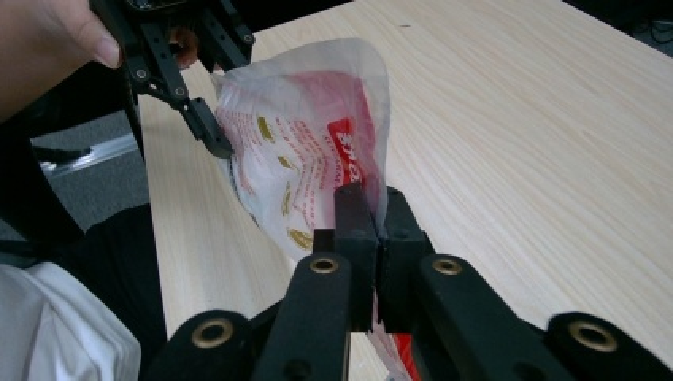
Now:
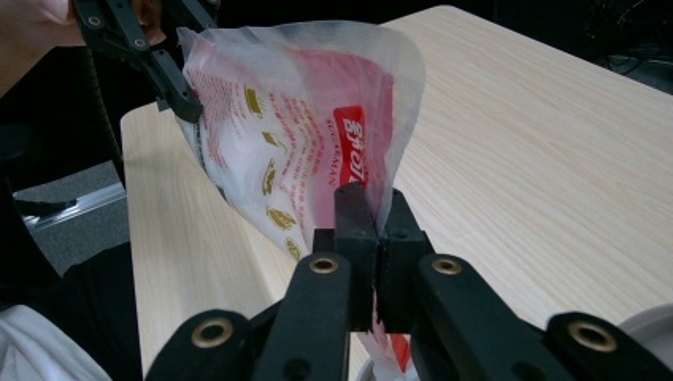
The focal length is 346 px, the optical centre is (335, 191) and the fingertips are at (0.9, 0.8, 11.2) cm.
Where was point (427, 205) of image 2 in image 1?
[450, 193]
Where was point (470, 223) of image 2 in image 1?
[492, 214]
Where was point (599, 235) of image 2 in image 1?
[624, 236]
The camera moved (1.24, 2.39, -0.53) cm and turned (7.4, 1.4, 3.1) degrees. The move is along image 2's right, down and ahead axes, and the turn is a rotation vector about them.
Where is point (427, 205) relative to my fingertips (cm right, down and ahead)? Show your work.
Same point in image 1: (450, 193)
Lens distortion: small
With the camera's turn undone = (450, 193) rotated by (-7.4, -1.4, -3.1) degrees = (443, 232)
Parallax in y = 232 − 205 = 27 px
Pixels from centre = 232 − 191 = 41 px
Depth = (focal length × move down − pixels from centre × move ahead) / parallax = (346 × 2.39 − 41 × (-0.53)) / 27 = (826.94 − (-21.73)) / 27 = 848.67 / 27 = 31.4 cm
Right of the camera ≈ 8.5 cm
Down from the camera ≈ 1.3 cm
Offset = (right, down, depth) − fingertips = (8.5, 1.3, 31.4) − (0.9, 0.8, 11.2) = (7.6, 0.5, 20.2) cm
Would closing now pinch that exact spot? no
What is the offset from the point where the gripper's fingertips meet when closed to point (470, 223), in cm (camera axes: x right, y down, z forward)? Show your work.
Same point in image 1: (492, 214)
Lens distortion: small
With the camera's turn undone = (492, 214) rotated by (-7.4, -1.4, -3.1) degrees = (486, 251)
Parallax in y = 251 − 223 = 28 px
Pixels from centre = 251 − 191 = 60 px
Depth = (focal length × move down − pixels from centre × move ahead) / parallax = (346 × 2.39 − 60 × (-0.53)) / 28 = (826.94 − (-31.8)) / 28 = 858.74 / 28 = 30.7 cm
Right of the camera = (x − centre x) × depth / focal length = (470 − 335) × 30.7 / 346 = 12.0 cm
Down from the camera = (y − centre y) × depth / focal length = (223 − 191) × 30.7 / 346 = 2.8 cm
Offset = (right, down, depth) − fingertips = (12.0, 2.8, 30.7) − (0.9, 0.8, 11.2) = (11.1, 2.0, 19.5) cm
Would closing now pinch that exact spot? no
